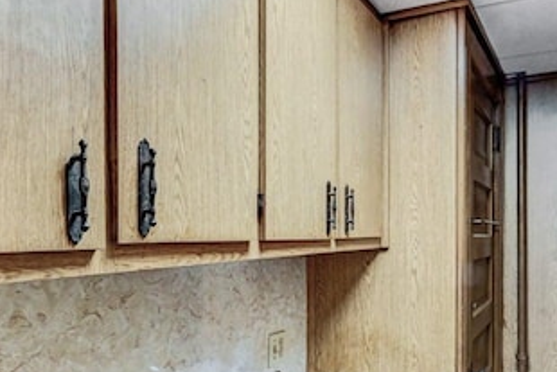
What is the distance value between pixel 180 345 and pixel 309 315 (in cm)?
76

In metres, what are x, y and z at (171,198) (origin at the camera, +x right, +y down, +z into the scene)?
(-0.19, 0.03, 0.97)

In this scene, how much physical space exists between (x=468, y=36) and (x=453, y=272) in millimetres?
881

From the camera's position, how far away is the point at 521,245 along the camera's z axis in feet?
9.06

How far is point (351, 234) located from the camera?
5.58 feet

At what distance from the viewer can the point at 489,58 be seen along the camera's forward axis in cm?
243

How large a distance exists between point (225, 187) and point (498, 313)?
6.89 ft

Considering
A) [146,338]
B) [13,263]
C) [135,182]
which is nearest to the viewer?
[13,263]

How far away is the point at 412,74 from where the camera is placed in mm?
1994

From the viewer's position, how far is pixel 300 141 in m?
1.43

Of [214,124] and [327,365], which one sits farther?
[327,365]

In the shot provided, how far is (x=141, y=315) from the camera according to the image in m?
1.36

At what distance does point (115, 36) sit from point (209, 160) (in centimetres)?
30

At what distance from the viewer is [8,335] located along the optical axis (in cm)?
105

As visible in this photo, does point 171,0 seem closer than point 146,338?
Yes

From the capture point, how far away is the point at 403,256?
1.93m

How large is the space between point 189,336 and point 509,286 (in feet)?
6.54

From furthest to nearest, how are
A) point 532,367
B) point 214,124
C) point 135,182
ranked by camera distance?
point 532,367, point 214,124, point 135,182

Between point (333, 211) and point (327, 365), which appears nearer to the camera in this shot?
point (333, 211)

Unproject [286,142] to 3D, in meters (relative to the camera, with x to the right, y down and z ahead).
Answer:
(0.02, -0.11, 1.36)

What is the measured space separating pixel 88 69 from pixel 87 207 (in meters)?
0.21

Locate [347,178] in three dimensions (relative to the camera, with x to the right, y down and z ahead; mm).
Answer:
(225, -18, 1697)

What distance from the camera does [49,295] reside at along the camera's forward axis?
1143 mm
